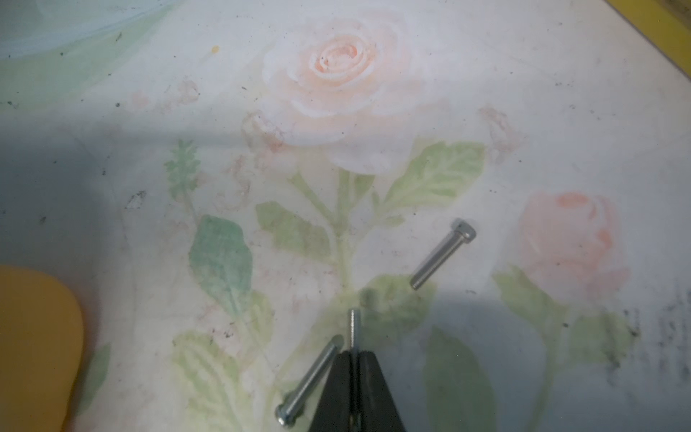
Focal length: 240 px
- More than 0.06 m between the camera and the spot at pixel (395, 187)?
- yes
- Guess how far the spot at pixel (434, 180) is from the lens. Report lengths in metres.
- approximately 0.12 m
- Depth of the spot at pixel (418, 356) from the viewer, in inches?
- approximately 4 in
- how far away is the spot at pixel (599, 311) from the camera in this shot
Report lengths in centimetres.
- approximately 10 cm
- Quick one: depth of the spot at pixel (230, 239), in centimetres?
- approximately 13 cm
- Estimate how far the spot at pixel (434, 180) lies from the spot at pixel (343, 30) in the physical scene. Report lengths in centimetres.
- approximately 11 cm
